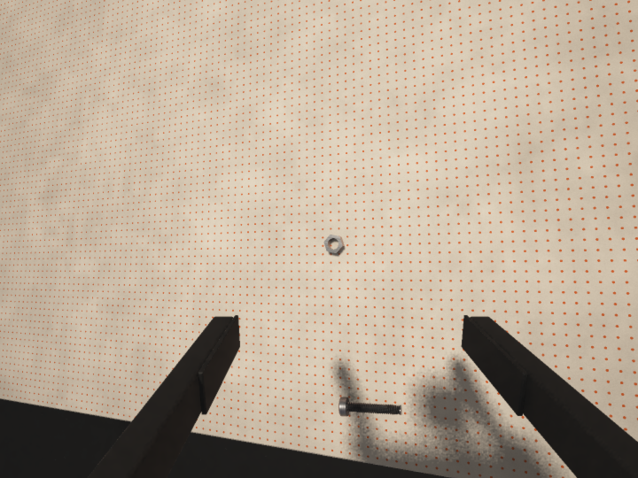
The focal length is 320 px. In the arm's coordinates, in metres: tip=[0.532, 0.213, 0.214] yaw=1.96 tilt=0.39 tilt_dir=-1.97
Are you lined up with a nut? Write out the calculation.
Nut: pixel (330, 240)
Spot straight below the gripper: (389, 294)
Error right in the picture: about -0.052 m
Error up in the picture: about 0.049 m
Picture right, in the arm's axes = (cos(yaw), sin(yaw)) = (cos(1.96), sin(1.96)) = (-0.379, 0.925)
Picture up, in the arm's axes = (-sin(yaw), cos(yaw)) = (-0.925, -0.379)
Move = error right * picture right + error up * picture up = -0.052 * (-0.379, 0.925) + 0.049 * (-0.925, -0.379) = (-0.026, -0.067) m
Goal = tip + move = (0.532, 0.213) + (-0.026, -0.067) = (0.506, 0.146) m
Distance to move = sqrt((-0.026)^2 + (-0.067)^2) = 0.072 m
Lined up (within 0.02 m)? 0.072 >= 0.02, so no
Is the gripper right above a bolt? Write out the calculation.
Bolt: pixel (366, 407)
Spot straight below the gripper: (389, 294)
Error right in the picture: about -0.021 m
Error up in the picture: about -0.095 m
Picture right, in the arm's axes = (cos(yaw), sin(yaw)) = (cos(1.96), sin(1.96)) = (-0.379, 0.925)
Picture up, in the arm's axes = (-sin(yaw), cos(yaw)) = (-0.925, -0.379)
Move = error right * picture right + error up * picture up = -0.021 * (-0.379, 0.925) + (-0.095) * (-0.925, -0.379) = (0.096, 0.017) m
Goal = tip + move = (0.532, 0.213) + (0.096, 0.017) = (0.628, 0.230) m
Distance to move = sqrt(0.096^2 + 0.017^2) = 0.097 m
Lined up (within 0.02 m)? 0.097 >= 0.02, so no
